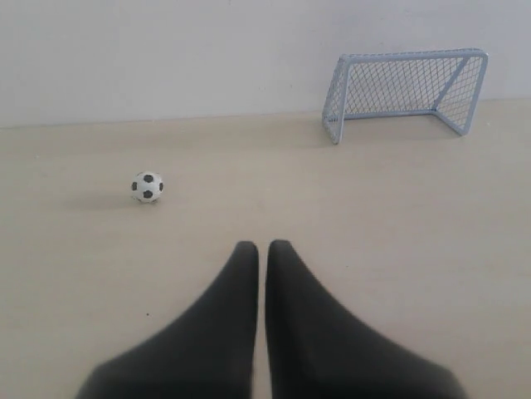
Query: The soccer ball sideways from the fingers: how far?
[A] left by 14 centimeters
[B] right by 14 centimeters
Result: [A] left by 14 centimeters
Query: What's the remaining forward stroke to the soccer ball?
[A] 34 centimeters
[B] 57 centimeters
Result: [A] 34 centimeters
